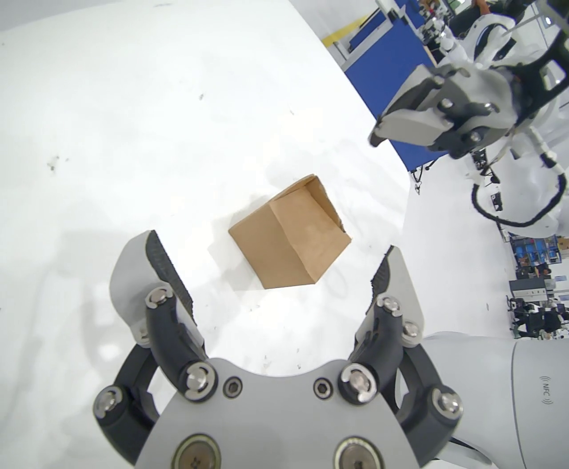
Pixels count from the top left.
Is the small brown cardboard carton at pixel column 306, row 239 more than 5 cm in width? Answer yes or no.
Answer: Yes.
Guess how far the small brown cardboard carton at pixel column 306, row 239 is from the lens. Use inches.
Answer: Around 7.7 in.
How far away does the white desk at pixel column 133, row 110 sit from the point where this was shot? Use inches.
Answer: Around 8.0 in.
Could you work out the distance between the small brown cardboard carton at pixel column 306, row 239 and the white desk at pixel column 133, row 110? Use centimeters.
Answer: Around 21.5 cm.
